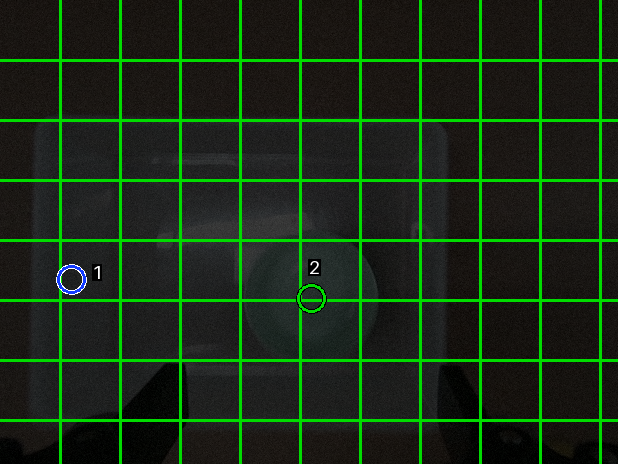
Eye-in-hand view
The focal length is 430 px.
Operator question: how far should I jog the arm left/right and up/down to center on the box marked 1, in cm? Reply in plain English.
I'd say 22 cm to the left and 0 cm up.
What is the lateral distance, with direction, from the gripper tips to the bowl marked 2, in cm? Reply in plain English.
For the bowl marked 2: 2 cm to the left.
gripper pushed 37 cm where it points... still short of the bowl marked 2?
No
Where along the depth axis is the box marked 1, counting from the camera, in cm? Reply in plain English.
About 37 cm from the camera.
